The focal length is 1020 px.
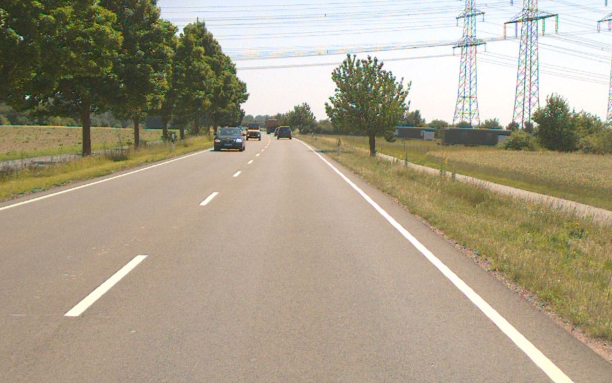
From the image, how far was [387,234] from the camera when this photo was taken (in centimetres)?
1518

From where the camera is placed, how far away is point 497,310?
8.78 m

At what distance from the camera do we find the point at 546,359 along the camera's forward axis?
697cm

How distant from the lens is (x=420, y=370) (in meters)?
6.71

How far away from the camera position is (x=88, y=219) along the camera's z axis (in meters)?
16.9

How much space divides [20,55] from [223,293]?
22.0 meters

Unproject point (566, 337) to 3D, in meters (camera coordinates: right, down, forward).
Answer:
(1.96, 1.05, 7.70)

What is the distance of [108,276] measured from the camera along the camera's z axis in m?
10.7

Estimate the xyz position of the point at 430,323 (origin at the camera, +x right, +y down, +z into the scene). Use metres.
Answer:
(1.01, 1.01, 8.25)

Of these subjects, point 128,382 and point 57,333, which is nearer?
point 128,382

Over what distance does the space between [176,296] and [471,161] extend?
6052 cm

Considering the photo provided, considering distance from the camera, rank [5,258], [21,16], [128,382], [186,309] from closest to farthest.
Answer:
1. [128,382]
2. [186,309]
3. [5,258]
4. [21,16]

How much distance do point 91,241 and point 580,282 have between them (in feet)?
21.9

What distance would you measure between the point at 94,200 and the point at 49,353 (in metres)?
14.4

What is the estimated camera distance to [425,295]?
9493mm

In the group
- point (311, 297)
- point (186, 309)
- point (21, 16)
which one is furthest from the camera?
point (21, 16)

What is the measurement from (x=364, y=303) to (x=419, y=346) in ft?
5.94

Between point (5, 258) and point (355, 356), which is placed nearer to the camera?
point (355, 356)

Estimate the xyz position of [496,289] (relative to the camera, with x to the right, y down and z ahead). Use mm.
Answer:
(1861, 905, 9980)

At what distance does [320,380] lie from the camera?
21.1 feet

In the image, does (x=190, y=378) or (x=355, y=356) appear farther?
(x=355, y=356)

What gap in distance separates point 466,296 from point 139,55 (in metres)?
37.4

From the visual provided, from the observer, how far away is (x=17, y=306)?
347 inches
